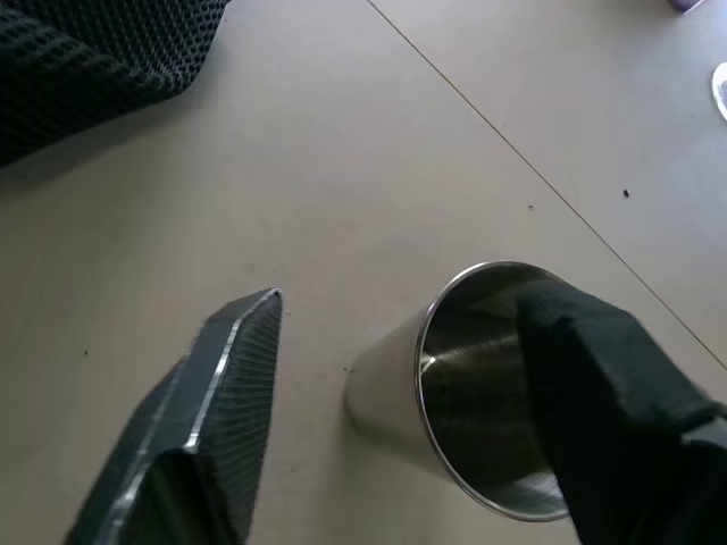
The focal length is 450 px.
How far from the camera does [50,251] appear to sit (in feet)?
0.489

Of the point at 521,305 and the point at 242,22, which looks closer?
the point at 521,305

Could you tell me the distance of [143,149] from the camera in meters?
0.172

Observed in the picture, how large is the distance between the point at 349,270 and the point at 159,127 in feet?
0.314

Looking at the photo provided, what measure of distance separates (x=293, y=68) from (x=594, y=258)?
185 mm

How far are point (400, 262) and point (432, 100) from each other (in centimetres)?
9.5

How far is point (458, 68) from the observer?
24.5 centimetres

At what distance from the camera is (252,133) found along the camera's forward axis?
192 mm

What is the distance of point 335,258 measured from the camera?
7.36 inches

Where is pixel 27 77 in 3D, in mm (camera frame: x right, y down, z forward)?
(-98, -57, 131)

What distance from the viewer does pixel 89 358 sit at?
0.469 ft

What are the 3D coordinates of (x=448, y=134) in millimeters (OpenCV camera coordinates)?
(46, -71, 230)

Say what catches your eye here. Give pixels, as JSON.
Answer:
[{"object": "metal cup", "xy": [456, 386]}]

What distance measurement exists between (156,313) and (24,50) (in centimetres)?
8.8

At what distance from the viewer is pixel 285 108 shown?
20.2cm

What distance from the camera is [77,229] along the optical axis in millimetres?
154

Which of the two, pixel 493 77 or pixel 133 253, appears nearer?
pixel 133 253
